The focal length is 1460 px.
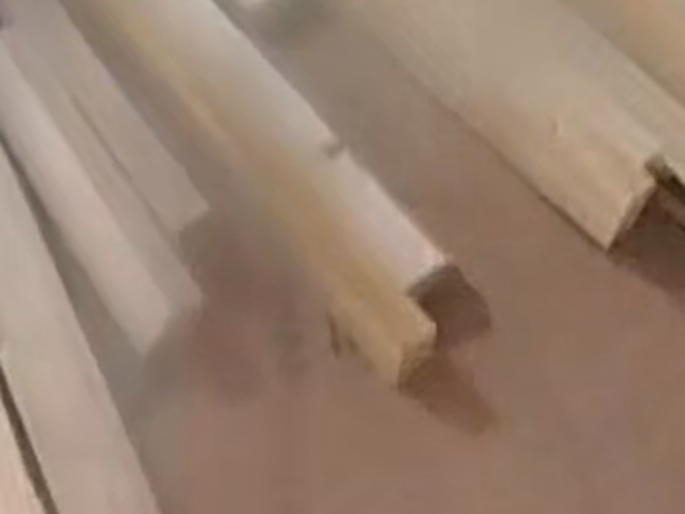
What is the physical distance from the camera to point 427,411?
0.603 m

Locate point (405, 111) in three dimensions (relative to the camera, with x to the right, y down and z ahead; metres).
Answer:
(0.028, -0.067, 0.672)

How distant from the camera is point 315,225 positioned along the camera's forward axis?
60.6cm

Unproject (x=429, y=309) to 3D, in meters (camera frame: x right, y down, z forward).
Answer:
(0.036, 0.022, 0.614)

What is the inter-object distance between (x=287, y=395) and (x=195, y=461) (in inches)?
1.97

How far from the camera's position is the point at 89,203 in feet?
1.971

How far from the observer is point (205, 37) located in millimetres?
637

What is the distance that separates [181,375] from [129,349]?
0.076 feet

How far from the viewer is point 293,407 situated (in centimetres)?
59.4

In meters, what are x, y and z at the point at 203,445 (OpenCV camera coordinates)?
(-0.055, 0.074, 0.574)

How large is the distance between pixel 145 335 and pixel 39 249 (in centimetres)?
6.1

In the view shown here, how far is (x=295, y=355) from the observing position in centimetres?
60.0

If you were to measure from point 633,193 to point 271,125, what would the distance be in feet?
0.500

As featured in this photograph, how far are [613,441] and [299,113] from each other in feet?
0.618

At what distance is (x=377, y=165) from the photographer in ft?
2.192

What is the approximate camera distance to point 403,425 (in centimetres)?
59.9

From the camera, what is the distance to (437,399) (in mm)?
605

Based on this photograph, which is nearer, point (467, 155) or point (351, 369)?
point (351, 369)

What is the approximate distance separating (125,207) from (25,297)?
0.183 feet
